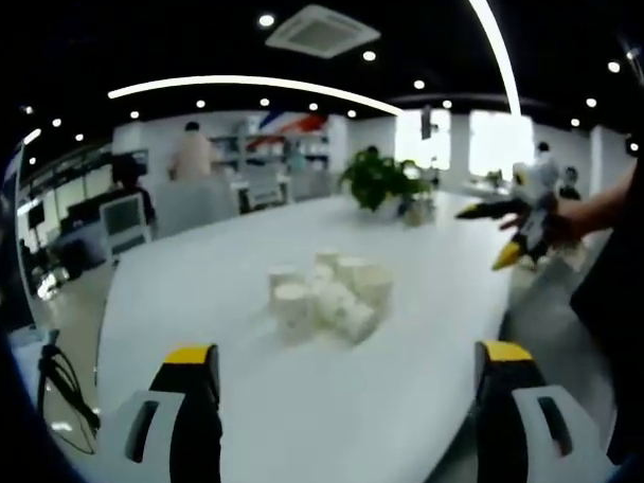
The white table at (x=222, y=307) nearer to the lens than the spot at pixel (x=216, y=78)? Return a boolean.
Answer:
True
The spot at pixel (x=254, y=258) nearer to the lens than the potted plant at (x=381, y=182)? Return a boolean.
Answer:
True
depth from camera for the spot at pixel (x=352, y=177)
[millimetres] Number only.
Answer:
911
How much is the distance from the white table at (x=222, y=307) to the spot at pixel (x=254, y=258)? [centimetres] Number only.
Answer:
23.5
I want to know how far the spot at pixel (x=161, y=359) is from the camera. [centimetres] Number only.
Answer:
27.2
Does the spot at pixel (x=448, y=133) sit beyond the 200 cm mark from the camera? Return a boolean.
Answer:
True
